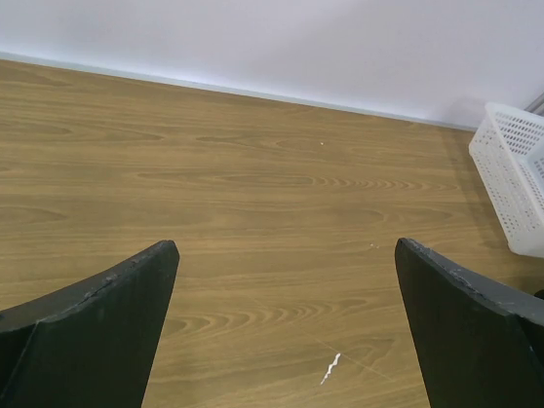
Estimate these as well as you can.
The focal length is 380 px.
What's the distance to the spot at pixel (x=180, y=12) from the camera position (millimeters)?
560mm.

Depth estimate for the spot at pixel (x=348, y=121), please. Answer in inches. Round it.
29in.

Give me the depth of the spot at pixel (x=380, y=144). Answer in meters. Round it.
0.74m.

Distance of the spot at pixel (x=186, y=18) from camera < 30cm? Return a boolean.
False

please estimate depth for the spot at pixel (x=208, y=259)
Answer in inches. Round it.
19in.

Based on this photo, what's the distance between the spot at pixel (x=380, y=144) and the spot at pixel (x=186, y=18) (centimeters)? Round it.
42cm.

